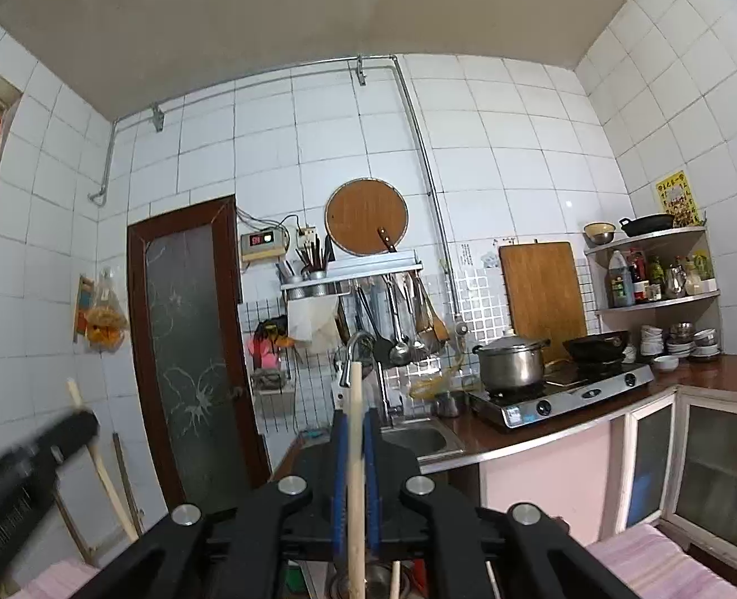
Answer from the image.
Depth comparison between the point at <444, 276> and the point at <491, 424>: which is farther? -> The point at <444, 276>
How far is the point at <129, 424> from me, looking through this camera? Say it as you would aloud. -> Five feet
How far is the point at <348, 127> from where the picture was taken? Say it as you would aloud. -> Five feet
From the viewpoint of this shot, is the point at <159, 206> under 8 feet away? -> Yes
Tell me how far into the scene the point at <465, 325> sits, measured from the camera. Say it as you would aloud. -> Five feet
Looking at this photo, what's the depth of the point at <83, 378>? Say it as you would aloud. -> Four feet
